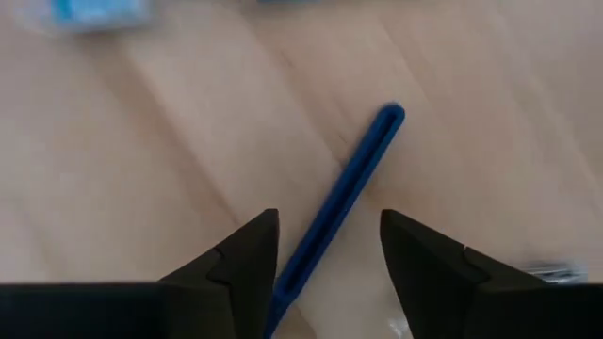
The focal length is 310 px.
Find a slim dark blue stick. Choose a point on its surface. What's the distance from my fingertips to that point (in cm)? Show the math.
Where the fingertips would meet: at (332, 225), depth ≈ 11.0 cm
Slim dark blue stick: at (383, 127), depth ≈ 12.3 cm
Forward = object depth - fingertip depth = 12.3 - 11.0 = 1.3 cm
Right of the fingertips ≈ 2.2 cm
Down from the fingertips ≈ -3.7 cm
Total distance = √(forward² + right² + down²) = √(1.3² + 2.2² + (-3.7)²) = 4.5 cm
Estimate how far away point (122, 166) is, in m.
0.118
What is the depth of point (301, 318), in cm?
12.4
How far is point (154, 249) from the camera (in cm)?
11.9
